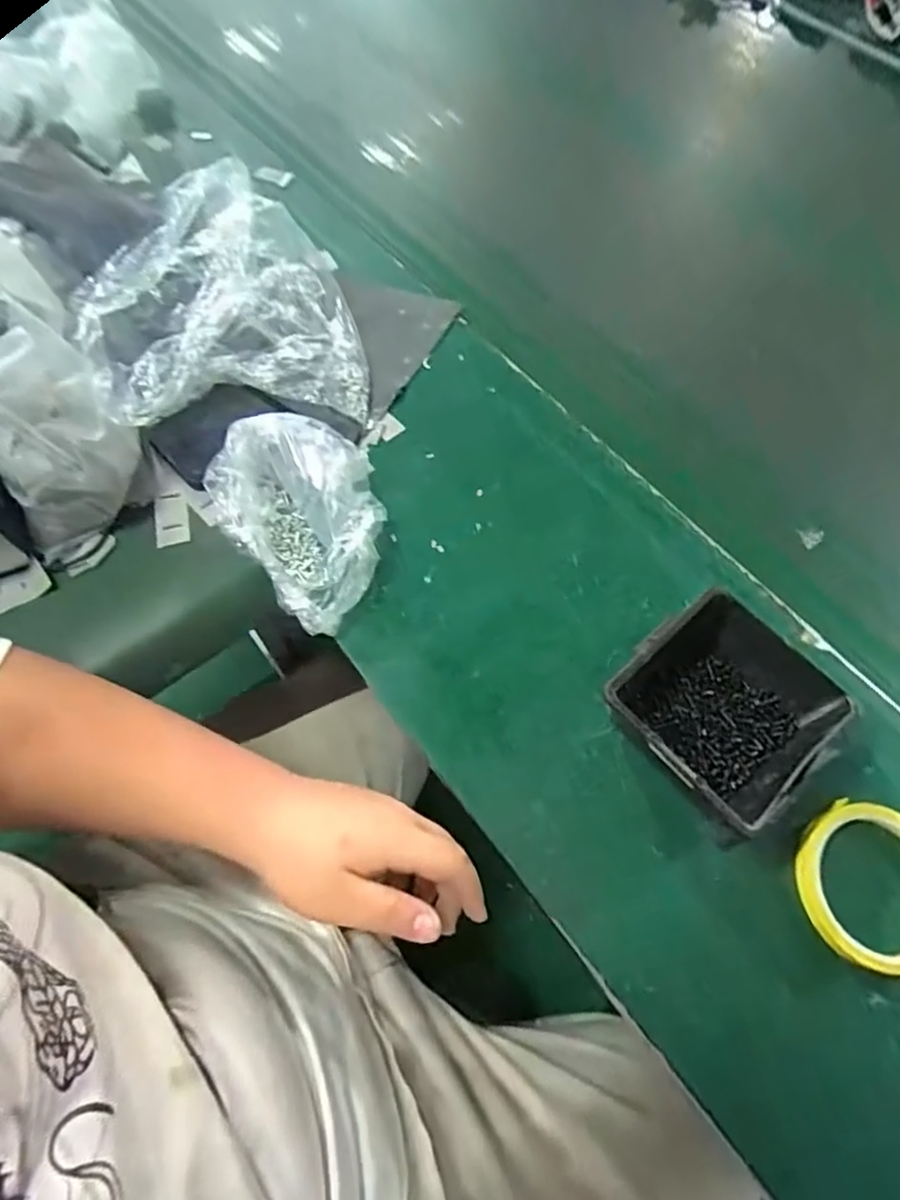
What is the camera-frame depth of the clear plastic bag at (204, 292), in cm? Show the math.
Opposite edges: (75, 340), (362, 341)
True size across the view: about 23.4 cm
Size in the image = sqrt((362 - 75)^2 + (341 - 340)^2) = 287 px
Focal length: about 640 px
Depth = focal length * true size / size in the image = 640 * 23.4 / 287 = 52.2 cm
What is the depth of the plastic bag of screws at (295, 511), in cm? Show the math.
Opposite edges: (308, 417), (308, 632)
True size across the view: about 16.1 cm
Size in the image = 632 - 417 = 215 px
Depth = focal length * true size / size in the image = 640 * 16.1 / 215 = 47.9 cm
